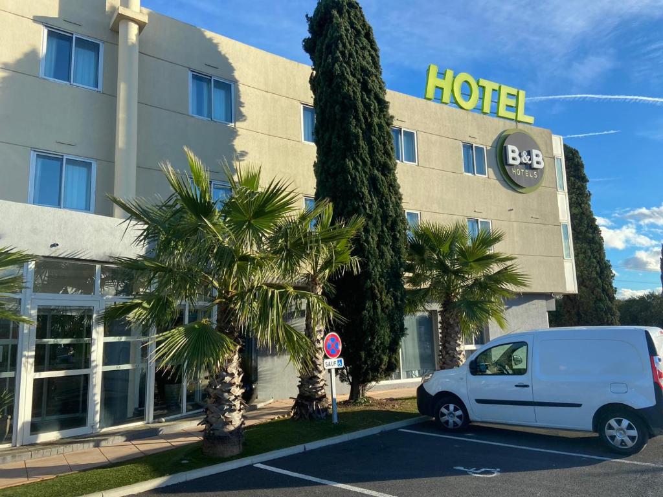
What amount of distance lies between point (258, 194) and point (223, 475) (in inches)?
158

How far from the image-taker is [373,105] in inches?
505

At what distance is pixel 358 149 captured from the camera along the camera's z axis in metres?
12.3

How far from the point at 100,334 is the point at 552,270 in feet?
57.3

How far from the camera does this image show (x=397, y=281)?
12.3 metres

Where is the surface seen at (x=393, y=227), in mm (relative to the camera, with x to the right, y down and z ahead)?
(1500, -505, 12539)

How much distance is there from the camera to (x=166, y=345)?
6.91 m

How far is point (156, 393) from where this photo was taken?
1123 centimetres

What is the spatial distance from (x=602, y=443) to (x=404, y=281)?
18.9 feet

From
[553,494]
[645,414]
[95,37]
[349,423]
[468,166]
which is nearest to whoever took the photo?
[553,494]

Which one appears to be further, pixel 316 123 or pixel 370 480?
pixel 316 123

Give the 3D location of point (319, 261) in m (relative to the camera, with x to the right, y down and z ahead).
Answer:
(-0.23, 0.24, 9.90)

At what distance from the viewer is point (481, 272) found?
1323 cm

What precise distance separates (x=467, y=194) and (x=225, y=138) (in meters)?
9.58

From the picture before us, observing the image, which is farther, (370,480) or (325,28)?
(325,28)

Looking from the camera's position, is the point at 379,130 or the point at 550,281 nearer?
the point at 379,130

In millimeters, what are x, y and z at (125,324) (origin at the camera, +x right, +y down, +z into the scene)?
(-4216, 1560, 10711)

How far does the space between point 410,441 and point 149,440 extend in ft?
15.7

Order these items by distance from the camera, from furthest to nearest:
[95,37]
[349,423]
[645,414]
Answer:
[95,37], [349,423], [645,414]

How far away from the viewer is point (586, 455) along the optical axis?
7828 mm

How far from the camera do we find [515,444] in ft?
28.6

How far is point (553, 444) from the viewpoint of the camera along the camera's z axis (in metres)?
8.69

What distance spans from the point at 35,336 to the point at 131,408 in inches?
97.2
